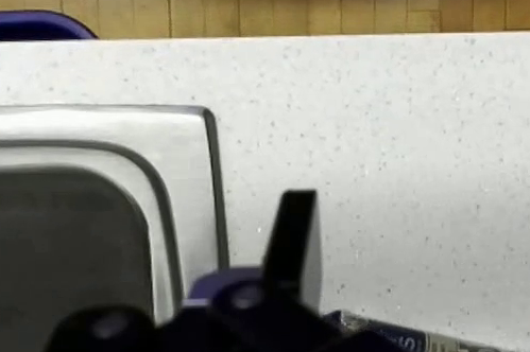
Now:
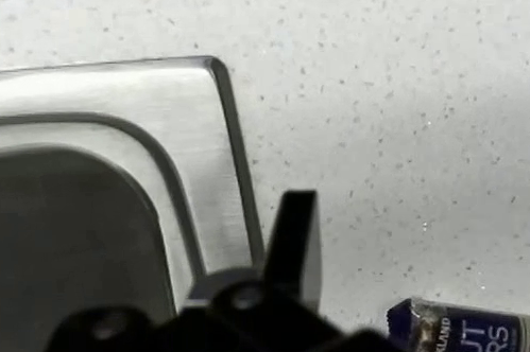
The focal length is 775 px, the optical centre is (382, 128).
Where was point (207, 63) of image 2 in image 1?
[200, 111]
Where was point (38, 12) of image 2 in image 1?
[76, 63]
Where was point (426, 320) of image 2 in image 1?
[352, 327]
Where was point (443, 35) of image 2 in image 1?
[382, 106]
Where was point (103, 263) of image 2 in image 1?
[90, 271]
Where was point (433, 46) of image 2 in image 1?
[374, 113]
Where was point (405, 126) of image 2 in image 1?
[347, 173]
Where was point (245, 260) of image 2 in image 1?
[214, 268]
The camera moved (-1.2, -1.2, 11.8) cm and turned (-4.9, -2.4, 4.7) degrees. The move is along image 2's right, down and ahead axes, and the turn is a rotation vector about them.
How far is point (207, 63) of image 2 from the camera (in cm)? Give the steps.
Same point in image 1: (200, 111)
Lens distortion: small
Corrected for the turn = (200, 111) rotated by (4.9, 2.4, -4.7) degrees = (230, 59)
Shift in x = 230 - 207 = 23 px
Pixels from centre = 230 - 382 = -152 px
Depth = (focal length * move right - pixels from centre * move ahead) / shift = (775 * (-1.2) - (-152) * 11.8) / 23 = (-930 - (-1793.6)) / 23 = 863.6 / 23 = 37.5 cm
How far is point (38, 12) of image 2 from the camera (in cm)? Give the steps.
Same point in image 1: (76, 63)
Lens distortion: small
Corrected for the turn = (76, 63) rotated by (4.9, 2.4, -4.7) degrees = (103, 21)
Shift in x = 103 - 38 = 65 px
Pixels from centre = 103 - 382 = -279 px
Depth = (focal length * move right - pixels from centre * move ahead) / shift = (775 * (-1.2) - (-279) * 11.8) / 65 = (-930 - (-3292.2)) / 65 = 2362.2 / 65 = 36.3 cm
